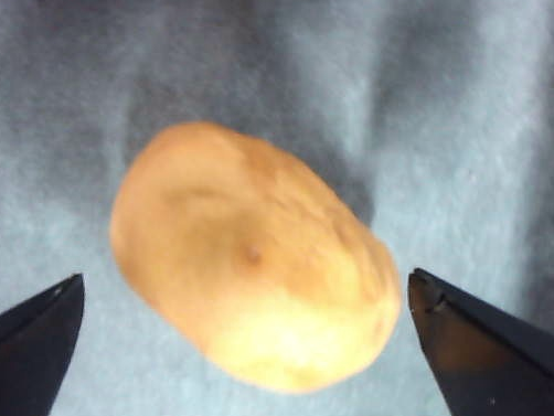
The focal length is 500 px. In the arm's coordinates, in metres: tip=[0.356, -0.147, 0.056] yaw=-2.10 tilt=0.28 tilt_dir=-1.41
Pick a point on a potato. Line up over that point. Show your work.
Potato: at (256, 257)
Spot straight below the gripper: (247, 287)
Gap right in the image: about 0.000 m
Gap up in the image: about 0.010 m
Image right, in the arm's axes = (cos(yaw), sin(yaw)) = (cos(-2.10), sin(-2.10)) = (-0.505, -0.863)
Image up, in the arm's axes = (-sin(yaw), cos(yaw)) = (0.863, -0.505)
Move = gap right * image right + gap up * image up = 0.000 * (-0.505, -0.863) + 0.010 * (0.863, -0.505) = (0.009, -0.005) m
New position = tip + move = (0.356, -0.147) + (0.009, -0.005) = (0.365, -0.152) m
Distance to move = sqrt(0.009^2 + (-0.005)^2) = 0.010 m
Already lined up (within 0.02 m)? 0.010 < 0.02, so yes
